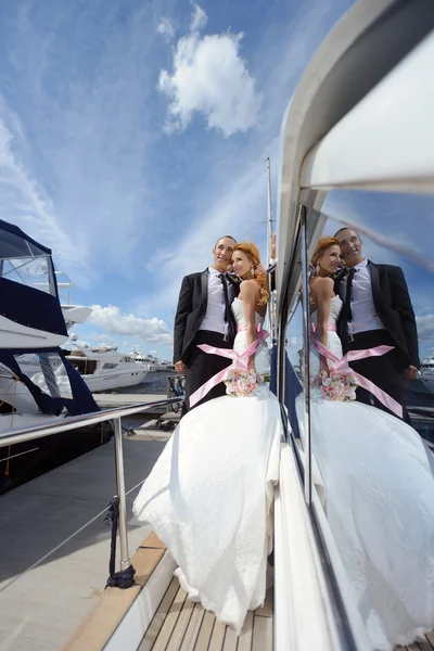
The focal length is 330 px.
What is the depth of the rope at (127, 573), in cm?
136.3
